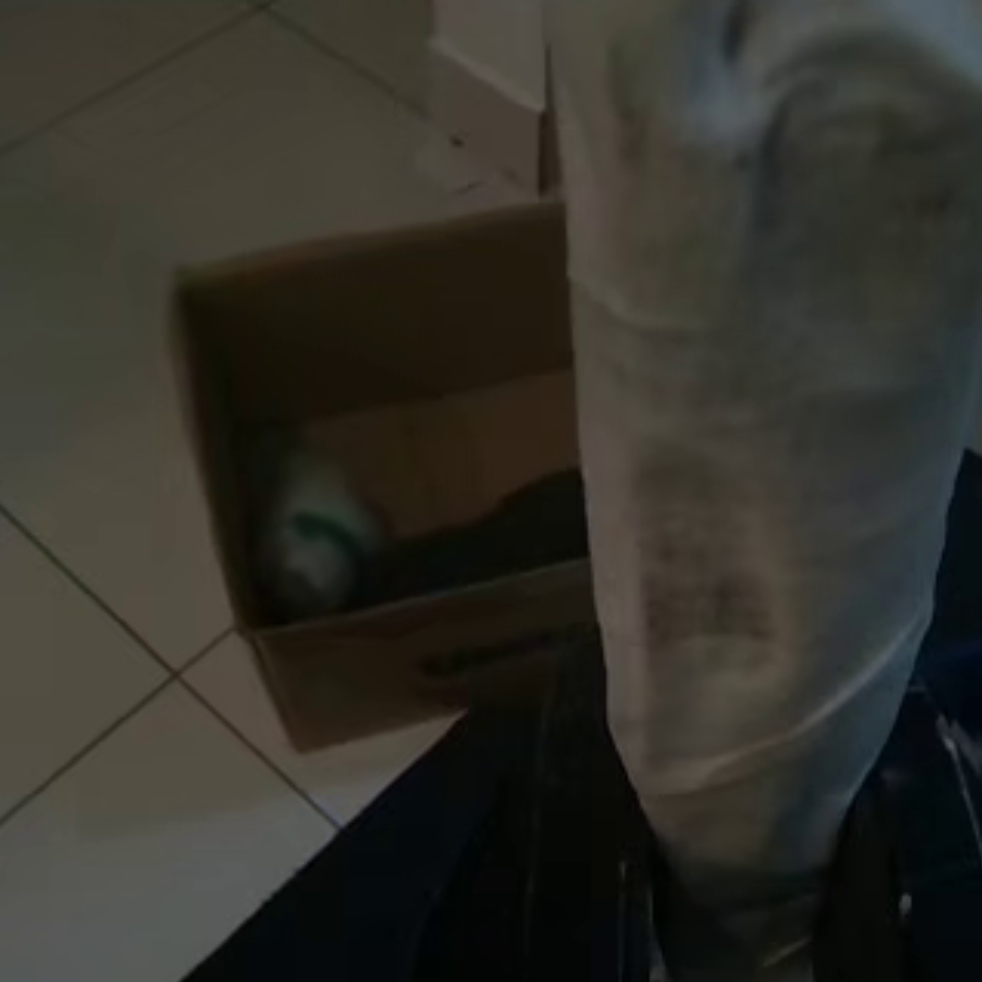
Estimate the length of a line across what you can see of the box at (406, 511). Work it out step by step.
Actual size ≈ 31.5 cm
Opposite edges: (361, 237), (441, 714)
Size in the image = sqrt((441 - 361)^2 + (714 - 237)^2) = 484 px
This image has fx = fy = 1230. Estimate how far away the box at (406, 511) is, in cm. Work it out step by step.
Distance from the camera = focal length * actual size / size in the image = 1230 * 31.5 / 484 = 80.1 cm
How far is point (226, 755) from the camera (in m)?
0.799
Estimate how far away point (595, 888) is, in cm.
6.8
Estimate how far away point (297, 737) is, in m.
0.775
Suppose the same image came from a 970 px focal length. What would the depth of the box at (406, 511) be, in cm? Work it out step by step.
Distance from the camera = focal length * actual size / size in the image = 970 * 31.5 / 484 = 63.1 cm
